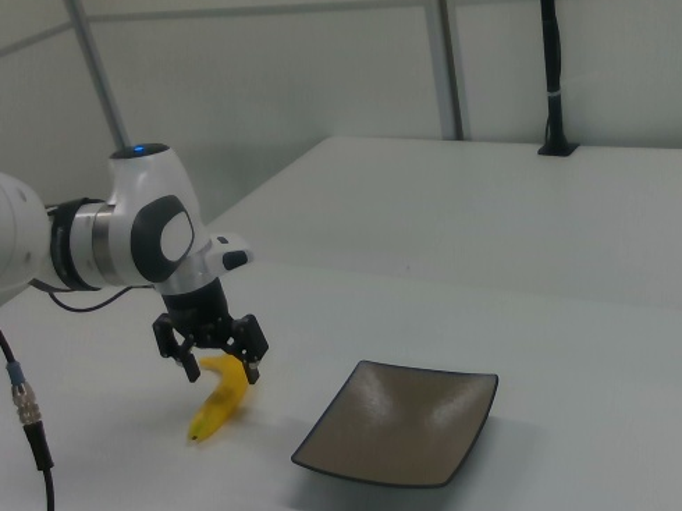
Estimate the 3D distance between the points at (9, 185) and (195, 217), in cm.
33.2
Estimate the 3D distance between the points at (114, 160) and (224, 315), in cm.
24.4
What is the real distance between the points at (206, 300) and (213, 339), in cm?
6.3
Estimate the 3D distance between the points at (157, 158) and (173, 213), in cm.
7.1
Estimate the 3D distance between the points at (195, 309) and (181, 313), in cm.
1.9
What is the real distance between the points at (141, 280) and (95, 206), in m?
0.099
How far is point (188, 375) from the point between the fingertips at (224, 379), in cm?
5.0
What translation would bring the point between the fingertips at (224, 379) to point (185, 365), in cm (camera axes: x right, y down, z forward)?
-5.1, -2.0, -1.4
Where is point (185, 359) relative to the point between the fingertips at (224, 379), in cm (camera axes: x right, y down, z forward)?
-5.0, -2.8, -1.4
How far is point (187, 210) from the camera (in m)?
1.017
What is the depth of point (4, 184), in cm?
70.8
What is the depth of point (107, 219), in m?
0.926
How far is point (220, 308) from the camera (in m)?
1.106
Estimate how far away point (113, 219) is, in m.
0.924
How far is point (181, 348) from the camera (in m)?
1.149
